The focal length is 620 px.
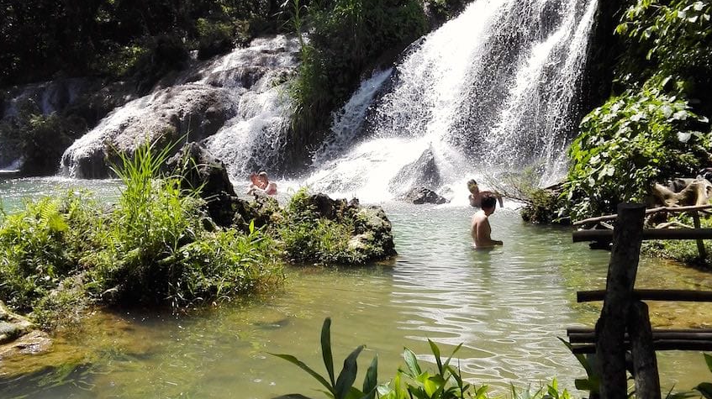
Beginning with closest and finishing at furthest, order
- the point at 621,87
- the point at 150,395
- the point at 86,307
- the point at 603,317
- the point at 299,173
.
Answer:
the point at 603,317 → the point at 150,395 → the point at 86,307 → the point at 621,87 → the point at 299,173

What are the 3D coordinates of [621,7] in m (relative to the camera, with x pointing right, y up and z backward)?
(5.03, 3.63, -11.31)

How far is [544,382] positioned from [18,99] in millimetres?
27509

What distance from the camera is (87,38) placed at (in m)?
29.9

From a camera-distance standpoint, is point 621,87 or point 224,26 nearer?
point 621,87

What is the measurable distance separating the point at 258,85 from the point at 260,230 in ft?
49.6

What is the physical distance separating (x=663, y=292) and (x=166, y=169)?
7345 millimetres

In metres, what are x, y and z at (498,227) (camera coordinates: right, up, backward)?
(2.33, -0.45, -9.96)

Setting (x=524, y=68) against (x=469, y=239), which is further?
(x=524, y=68)

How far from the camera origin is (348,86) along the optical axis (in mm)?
19036

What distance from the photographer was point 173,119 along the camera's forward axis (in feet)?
65.5

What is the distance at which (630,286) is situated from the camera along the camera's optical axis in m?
2.10

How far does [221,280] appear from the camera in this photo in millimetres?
5779

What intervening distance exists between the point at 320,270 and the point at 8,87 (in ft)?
85.6

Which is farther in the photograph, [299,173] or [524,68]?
[299,173]

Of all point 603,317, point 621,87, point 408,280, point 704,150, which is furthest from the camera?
point 621,87

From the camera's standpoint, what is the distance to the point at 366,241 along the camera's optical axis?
759 cm

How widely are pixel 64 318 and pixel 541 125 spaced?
10722 mm

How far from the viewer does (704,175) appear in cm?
801

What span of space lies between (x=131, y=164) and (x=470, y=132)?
10459 mm

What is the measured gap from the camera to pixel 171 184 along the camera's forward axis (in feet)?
20.0

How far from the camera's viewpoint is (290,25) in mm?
23972

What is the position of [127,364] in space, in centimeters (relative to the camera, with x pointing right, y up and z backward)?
(-153, -111, -427)
